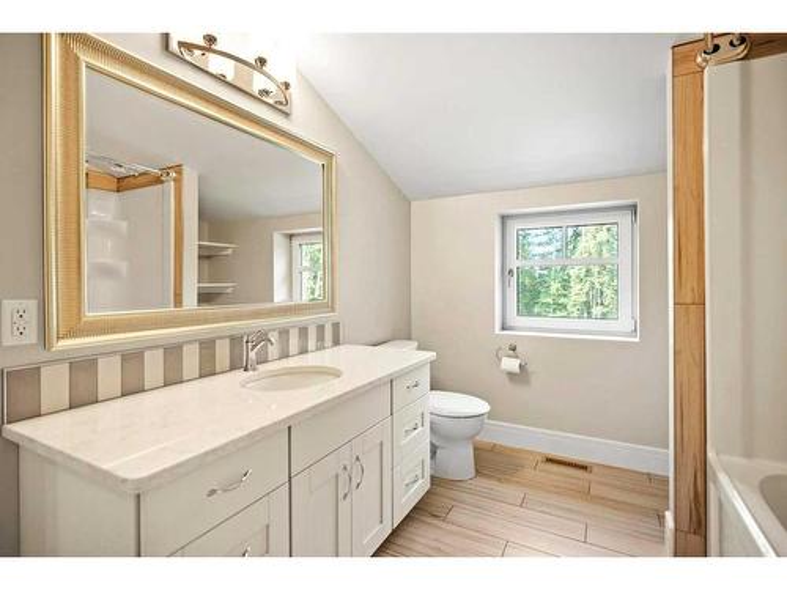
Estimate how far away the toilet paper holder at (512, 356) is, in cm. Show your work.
Endpoints: (497, 360), (523, 360)
True size ≈ 18.1 cm
Apparent size = 523 - 497 = 26 px
Focal length ≈ 370 px
Distance from the camera = focal length * true size / apparent size = 370 * 18.1 / 26 = 257.6 cm
